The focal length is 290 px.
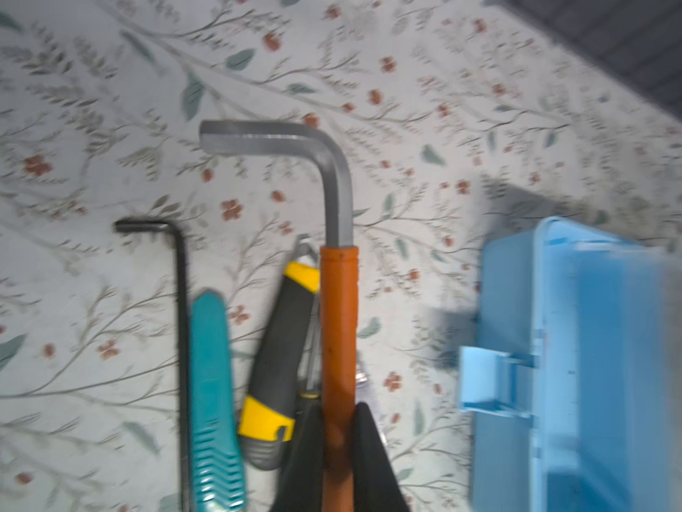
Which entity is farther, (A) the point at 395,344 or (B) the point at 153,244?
(A) the point at 395,344

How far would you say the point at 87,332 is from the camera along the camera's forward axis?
194 millimetres

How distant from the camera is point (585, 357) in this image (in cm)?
32.7

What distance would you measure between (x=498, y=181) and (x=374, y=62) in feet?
0.597

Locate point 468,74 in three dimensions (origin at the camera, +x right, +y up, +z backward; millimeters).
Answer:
(147, 195, -333)

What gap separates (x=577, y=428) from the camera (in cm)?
32.1

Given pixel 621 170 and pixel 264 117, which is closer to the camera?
pixel 264 117

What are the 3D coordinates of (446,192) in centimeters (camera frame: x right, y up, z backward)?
(11.1, 6.2, -30.4)

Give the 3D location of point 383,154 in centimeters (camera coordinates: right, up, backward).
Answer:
(4.1, 9.4, -28.4)

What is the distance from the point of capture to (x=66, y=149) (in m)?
0.201

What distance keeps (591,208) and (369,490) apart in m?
0.457

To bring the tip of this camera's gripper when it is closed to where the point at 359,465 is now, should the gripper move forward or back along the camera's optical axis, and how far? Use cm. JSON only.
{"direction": "back", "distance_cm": 2.1}

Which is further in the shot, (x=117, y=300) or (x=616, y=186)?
(x=616, y=186)

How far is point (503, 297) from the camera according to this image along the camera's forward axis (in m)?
0.275

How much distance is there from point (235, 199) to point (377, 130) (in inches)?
5.96

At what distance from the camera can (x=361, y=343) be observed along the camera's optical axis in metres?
0.255

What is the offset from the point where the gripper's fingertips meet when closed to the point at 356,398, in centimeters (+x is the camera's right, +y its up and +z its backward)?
(1.5, -6.1, -14.7)

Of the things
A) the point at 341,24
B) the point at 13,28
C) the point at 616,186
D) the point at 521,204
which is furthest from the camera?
the point at 616,186

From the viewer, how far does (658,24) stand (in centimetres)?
39.1

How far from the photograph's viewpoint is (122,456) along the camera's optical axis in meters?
0.192

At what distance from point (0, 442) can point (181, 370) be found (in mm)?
106

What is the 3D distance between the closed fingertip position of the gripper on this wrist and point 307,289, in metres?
0.143

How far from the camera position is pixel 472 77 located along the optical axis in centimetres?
33.4

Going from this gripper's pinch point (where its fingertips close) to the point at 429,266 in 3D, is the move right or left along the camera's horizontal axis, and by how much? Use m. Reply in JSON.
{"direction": "right", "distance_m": 0.090}

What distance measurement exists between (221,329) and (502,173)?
33.1 cm

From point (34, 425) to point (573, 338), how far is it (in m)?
0.490

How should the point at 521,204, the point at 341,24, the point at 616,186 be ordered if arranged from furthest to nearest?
1. the point at 616,186
2. the point at 521,204
3. the point at 341,24
